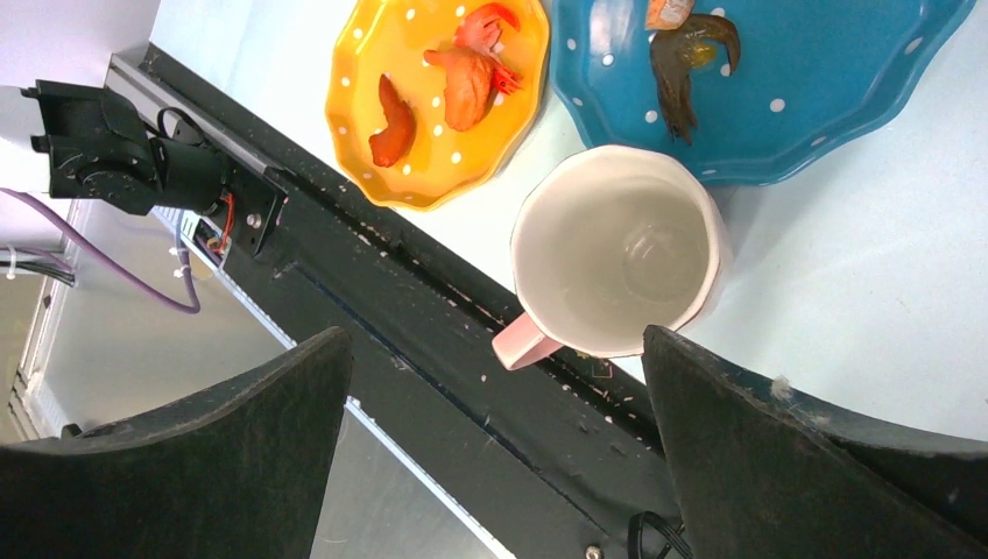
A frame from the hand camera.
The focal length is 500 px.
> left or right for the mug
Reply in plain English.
Compared with the jaws, the mug is off to the right.
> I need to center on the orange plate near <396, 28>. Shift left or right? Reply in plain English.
Relative to my fingers, the orange plate is on my left.
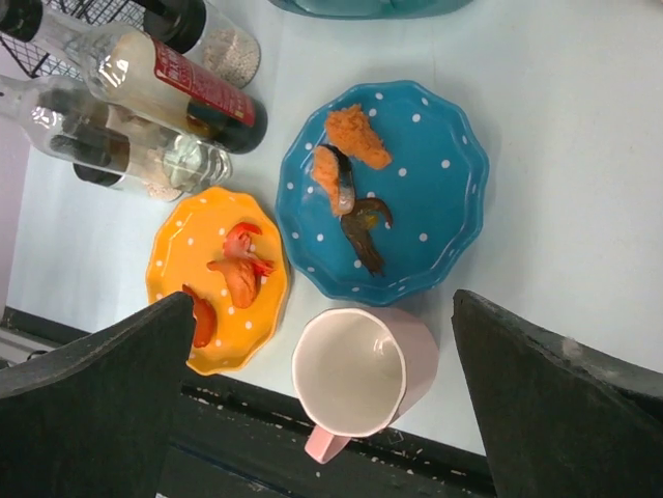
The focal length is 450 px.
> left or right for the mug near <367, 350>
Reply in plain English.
Compared with the jaws, the mug near <367, 350> is off to the right.
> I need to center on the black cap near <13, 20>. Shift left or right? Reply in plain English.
Relative to my fingers, the black cap near <13, 20> is on my left.
